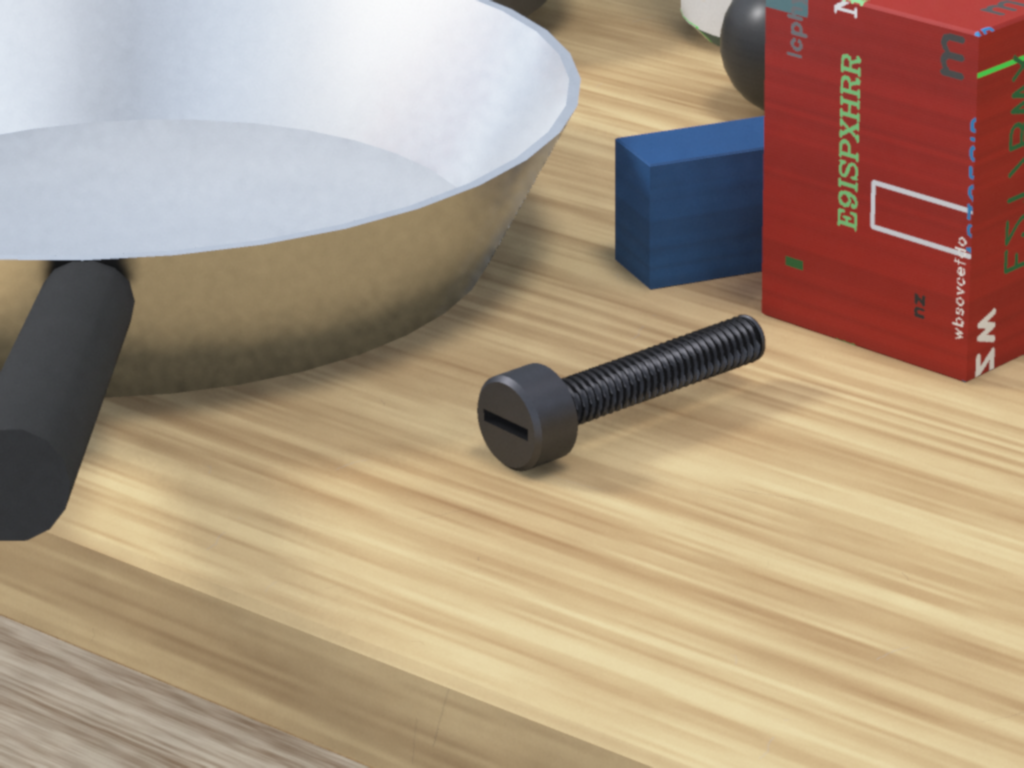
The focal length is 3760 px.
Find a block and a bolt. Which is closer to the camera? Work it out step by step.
Block: pixel (690, 203), depth: about 95.4 cm
Bolt: pixel (554, 408), depth: about 85.0 cm
Depths: 85.0 < 95.4
Closer to the camera: bolt
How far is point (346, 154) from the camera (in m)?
1.04
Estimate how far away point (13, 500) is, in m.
0.70
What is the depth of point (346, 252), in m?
0.89
